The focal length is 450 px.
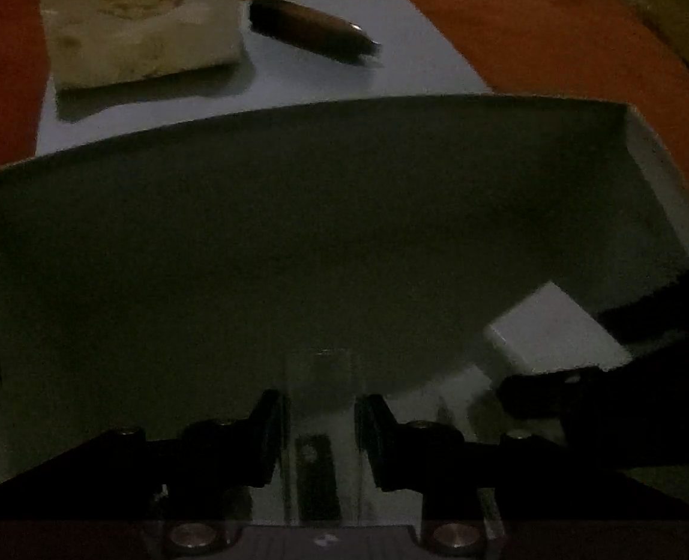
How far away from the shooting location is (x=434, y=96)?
176 millimetres

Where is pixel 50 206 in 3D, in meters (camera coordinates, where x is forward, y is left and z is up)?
(0.152, 0.119, 0.031)

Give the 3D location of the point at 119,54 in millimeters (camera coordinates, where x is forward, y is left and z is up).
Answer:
(253, 154, 158)

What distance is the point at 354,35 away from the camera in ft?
1.028

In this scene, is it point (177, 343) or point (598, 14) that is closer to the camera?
point (177, 343)

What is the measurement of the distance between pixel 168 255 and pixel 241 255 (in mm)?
40

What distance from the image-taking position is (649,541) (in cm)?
4.8

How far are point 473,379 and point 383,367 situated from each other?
0.177 feet

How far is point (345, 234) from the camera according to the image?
9.89 inches

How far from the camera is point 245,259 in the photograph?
241 mm

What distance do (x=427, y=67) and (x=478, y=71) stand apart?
0.319 feet

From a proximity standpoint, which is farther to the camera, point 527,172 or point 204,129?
point 527,172

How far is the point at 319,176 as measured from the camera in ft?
0.654

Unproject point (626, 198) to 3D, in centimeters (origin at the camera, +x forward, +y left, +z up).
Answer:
(22.9, -17.0, 5.0)

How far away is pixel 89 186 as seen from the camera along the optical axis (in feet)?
0.503

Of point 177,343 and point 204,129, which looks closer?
point 204,129

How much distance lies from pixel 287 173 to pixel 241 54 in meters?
0.185

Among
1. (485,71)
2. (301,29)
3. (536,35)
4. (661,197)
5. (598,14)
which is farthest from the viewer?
(598,14)

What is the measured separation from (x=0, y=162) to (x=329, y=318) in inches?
11.53

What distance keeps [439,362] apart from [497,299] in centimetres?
6.1

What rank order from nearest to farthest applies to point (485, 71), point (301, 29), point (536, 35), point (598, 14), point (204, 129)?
point (204, 129) → point (301, 29) → point (485, 71) → point (536, 35) → point (598, 14)

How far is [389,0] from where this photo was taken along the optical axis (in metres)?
0.386

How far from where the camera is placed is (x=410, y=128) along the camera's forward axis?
18.9 centimetres
